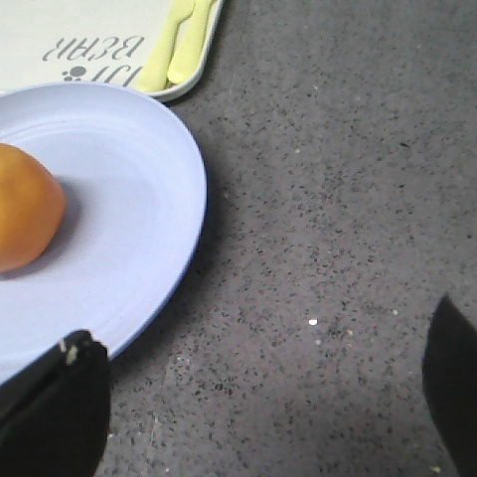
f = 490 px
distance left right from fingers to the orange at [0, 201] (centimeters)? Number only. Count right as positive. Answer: -13.4
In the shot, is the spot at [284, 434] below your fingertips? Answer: yes
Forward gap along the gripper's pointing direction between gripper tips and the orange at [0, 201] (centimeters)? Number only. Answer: 14.3
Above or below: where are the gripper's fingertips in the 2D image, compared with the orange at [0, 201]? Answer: below
